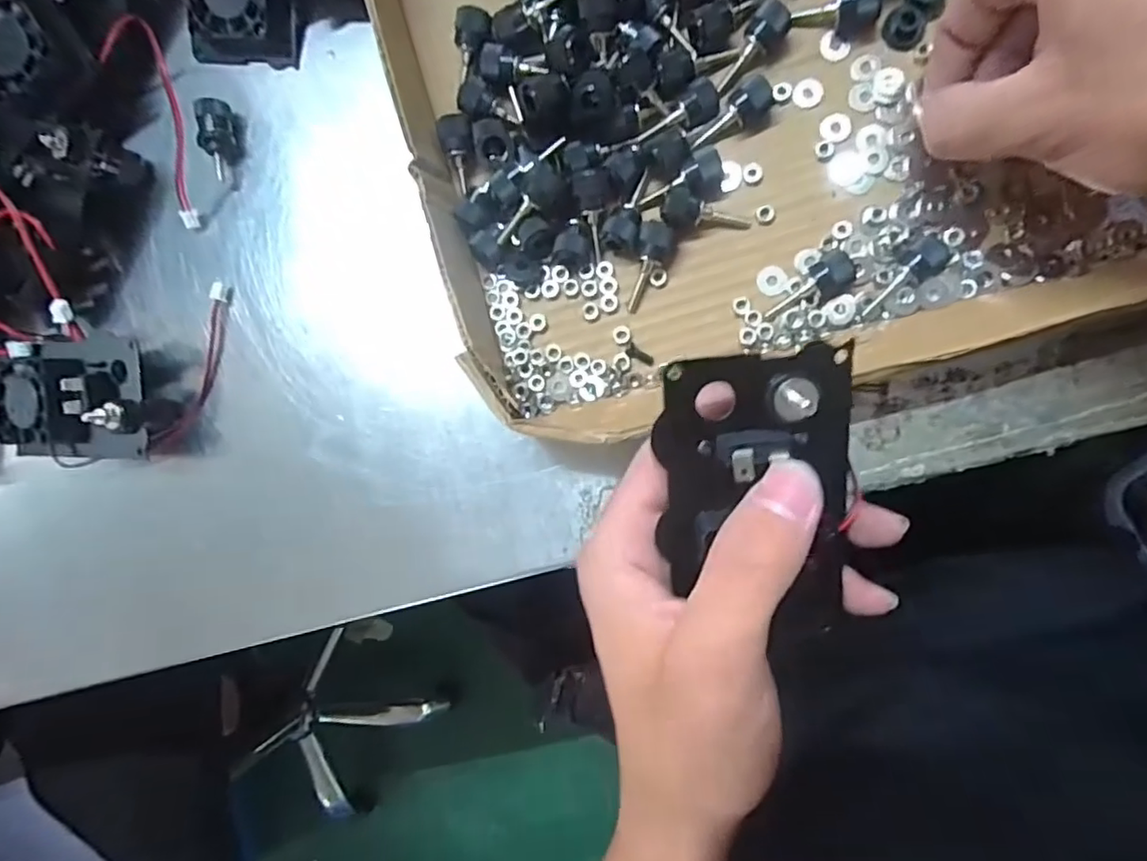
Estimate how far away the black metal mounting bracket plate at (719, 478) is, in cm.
18.1
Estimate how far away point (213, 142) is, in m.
0.273
